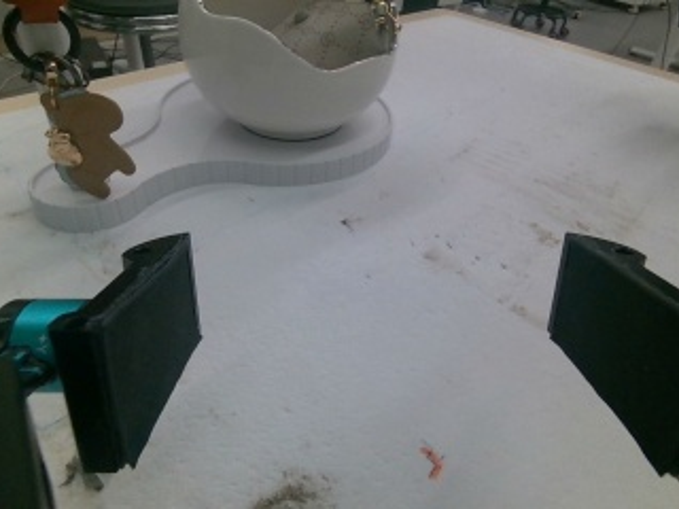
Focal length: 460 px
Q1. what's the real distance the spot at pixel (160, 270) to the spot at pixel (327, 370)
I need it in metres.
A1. 0.113

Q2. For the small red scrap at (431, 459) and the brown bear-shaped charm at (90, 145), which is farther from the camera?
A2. brown bear-shaped charm

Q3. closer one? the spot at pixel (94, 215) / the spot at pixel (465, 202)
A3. spot at pixel (94, 215)

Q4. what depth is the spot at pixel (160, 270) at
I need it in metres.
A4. 0.086

